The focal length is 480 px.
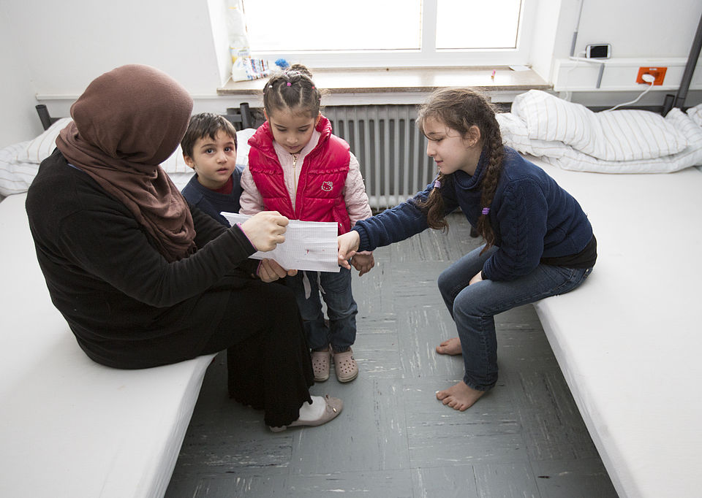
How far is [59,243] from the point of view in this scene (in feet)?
3.43

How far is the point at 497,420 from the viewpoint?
1.59 metres

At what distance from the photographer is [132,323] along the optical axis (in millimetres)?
1229

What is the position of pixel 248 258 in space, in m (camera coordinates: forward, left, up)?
(1.50, 0.32, -0.03)

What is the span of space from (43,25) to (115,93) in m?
1.87

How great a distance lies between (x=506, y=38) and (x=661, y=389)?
7.21 ft

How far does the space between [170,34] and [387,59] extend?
115cm

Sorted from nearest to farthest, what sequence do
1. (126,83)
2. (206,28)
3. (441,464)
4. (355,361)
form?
(126,83), (441,464), (355,361), (206,28)

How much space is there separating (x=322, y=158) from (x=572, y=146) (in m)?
1.39

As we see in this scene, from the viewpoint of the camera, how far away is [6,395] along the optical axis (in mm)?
1199

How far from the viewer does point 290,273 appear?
4.88 feet

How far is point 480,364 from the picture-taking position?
1.59 metres

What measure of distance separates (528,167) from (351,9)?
179 cm

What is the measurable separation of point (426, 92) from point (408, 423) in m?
1.62

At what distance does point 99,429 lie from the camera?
1105mm

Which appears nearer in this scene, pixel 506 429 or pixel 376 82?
pixel 506 429

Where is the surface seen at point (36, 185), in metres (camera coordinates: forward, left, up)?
(1.03, 0.67, 0.14)

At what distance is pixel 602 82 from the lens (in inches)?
95.2

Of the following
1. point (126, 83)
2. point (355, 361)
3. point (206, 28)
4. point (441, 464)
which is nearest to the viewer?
point (126, 83)

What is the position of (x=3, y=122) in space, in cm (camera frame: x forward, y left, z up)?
(235, 169, 62)

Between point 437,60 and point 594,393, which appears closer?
point 594,393

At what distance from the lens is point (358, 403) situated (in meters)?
1.68
